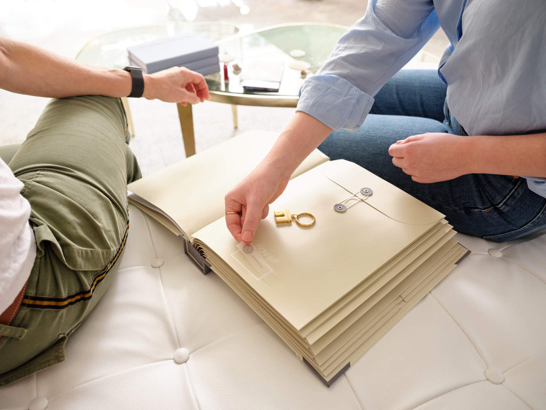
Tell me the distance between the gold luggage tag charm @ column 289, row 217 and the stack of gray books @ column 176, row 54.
79.8 cm.
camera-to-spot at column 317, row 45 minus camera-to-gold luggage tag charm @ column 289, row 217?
95.4 cm.
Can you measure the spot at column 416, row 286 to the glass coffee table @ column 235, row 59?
112.3 cm.
